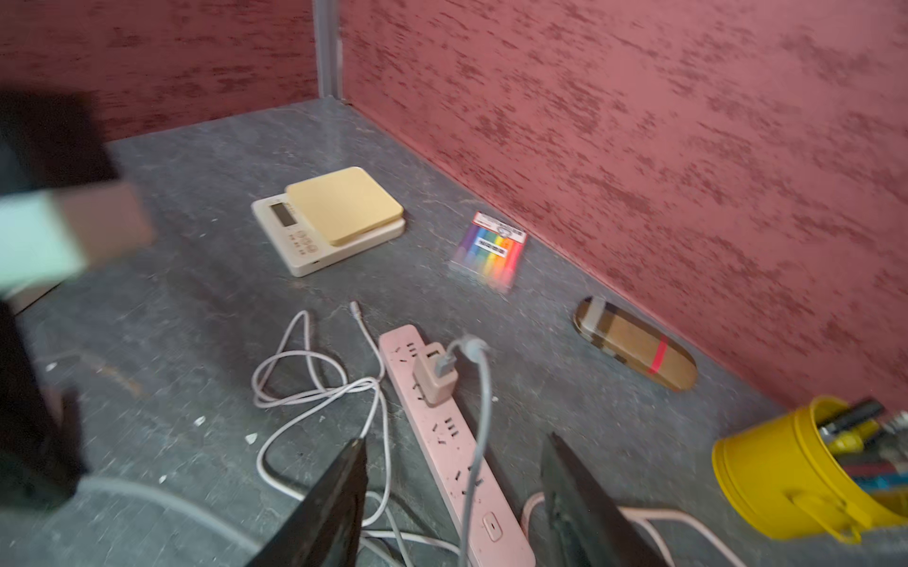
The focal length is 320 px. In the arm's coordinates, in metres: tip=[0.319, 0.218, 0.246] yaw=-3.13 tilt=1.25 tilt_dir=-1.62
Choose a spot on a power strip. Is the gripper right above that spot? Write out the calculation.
Power strip: at (499, 546)
Where the gripper would land: (393, 558)
Error right in the picture ≈ 0.081 m
Error up in the picture ≈ 0.007 m
Picture right, in the arm's axes = (cos(yaw), sin(yaw)) = (cos(-3.13), sin(-3.13)) = (-1.000, -0.012)
Picture up, in the arm's axes = (-sin(yaw), cos(yaw)) = (0.012, -1.000)
Move = error right × picture right + error up × picture up = 0.081 × (-1.000, -0.012) + 0.007 × (0.012, -1.000) = (-0.081, -0.008) m
Goal = tip + move = (0.319, 0.218) + (-0.081, -0.008) = (0.238, 0.210) m
Distance to move = √((-0.081)² + (-0.008)²) = 0.081 m
Lined up (within 0.02 m)? 0.081 ≥ 0.02, so no
